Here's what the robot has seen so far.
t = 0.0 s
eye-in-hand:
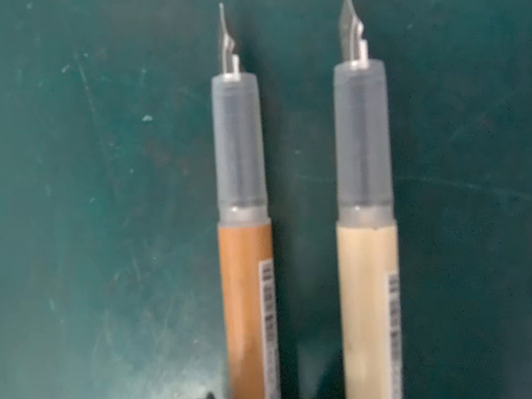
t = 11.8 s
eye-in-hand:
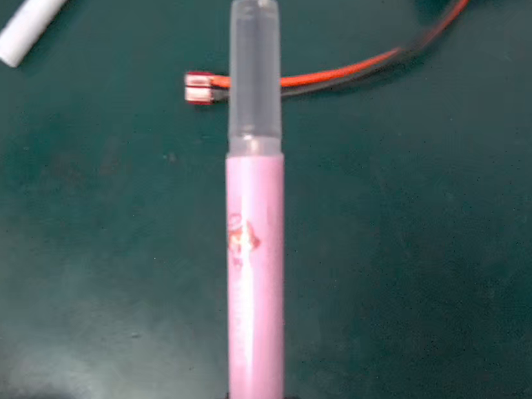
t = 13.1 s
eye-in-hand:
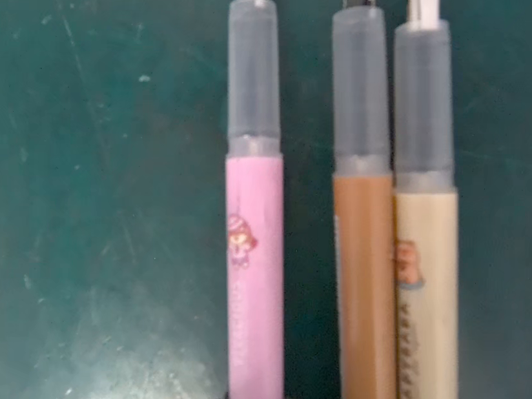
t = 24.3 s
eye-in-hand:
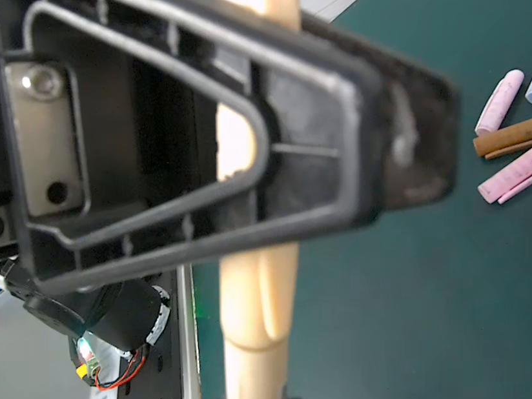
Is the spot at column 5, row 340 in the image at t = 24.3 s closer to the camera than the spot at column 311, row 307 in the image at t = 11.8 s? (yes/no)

No

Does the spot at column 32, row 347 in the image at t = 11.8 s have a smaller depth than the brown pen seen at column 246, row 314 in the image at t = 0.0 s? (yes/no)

No

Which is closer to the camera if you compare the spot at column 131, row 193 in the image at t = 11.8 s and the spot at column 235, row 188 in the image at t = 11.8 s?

The spot at column 235, row 188 in the image at t = 11.8 s

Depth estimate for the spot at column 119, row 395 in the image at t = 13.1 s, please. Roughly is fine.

Approximately 11 centimetres

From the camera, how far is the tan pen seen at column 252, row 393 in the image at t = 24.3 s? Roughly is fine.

Approximately 7 centimetres

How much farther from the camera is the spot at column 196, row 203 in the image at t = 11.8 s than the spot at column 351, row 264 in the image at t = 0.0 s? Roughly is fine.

10 centimetres

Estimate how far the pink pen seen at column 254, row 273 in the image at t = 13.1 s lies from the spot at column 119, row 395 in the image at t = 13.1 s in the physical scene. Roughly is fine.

Approximately 5 centimetres

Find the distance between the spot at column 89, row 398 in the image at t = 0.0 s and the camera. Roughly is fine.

Approximately 12 centimetres

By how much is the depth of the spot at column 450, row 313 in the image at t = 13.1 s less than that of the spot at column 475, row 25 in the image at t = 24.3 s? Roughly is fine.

32 centimetres

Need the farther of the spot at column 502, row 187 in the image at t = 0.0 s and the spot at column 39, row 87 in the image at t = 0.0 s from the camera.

The spot at column 39, row 87 in the image at t = 0.0 s

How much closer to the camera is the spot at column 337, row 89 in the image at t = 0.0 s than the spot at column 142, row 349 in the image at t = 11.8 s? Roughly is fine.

9 centimetres

